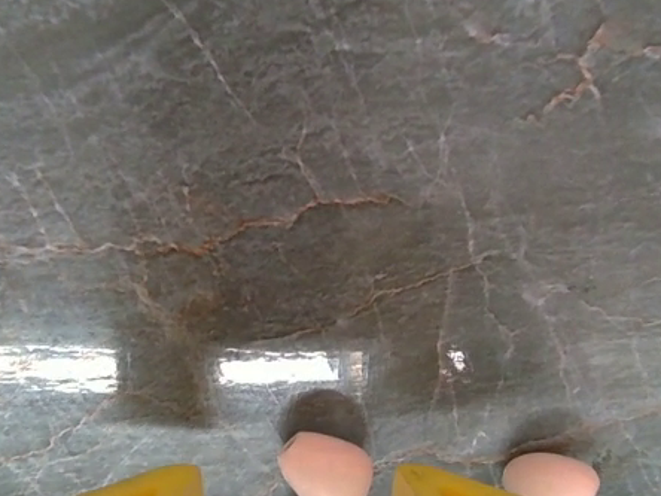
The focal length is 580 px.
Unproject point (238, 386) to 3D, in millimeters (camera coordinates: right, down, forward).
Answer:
(-16, 24, 100)

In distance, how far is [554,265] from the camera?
9.8cm

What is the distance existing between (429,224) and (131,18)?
0.174 ft

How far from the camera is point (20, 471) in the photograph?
102mm

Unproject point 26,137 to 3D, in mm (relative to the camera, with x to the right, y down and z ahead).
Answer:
(-44, -16, 83)

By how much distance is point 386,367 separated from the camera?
0.334ft

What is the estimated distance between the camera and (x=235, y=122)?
0.085 m

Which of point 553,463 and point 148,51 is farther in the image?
point 553,463

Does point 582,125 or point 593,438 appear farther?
point 593,438

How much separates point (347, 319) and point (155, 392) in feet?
0.118

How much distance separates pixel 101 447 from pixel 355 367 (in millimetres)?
48

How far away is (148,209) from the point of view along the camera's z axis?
0.088m

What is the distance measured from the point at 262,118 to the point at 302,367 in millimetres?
43

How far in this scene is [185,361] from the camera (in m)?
0.098

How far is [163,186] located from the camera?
0.286 feet

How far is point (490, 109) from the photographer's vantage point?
8.8cm

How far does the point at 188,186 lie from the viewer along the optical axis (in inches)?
3.45

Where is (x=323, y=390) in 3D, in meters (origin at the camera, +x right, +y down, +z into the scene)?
(-0.001, 0.025, 0.102)

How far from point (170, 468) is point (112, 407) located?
0.86 inches

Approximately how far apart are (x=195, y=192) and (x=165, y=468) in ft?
0.136

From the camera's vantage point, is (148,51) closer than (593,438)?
Yes
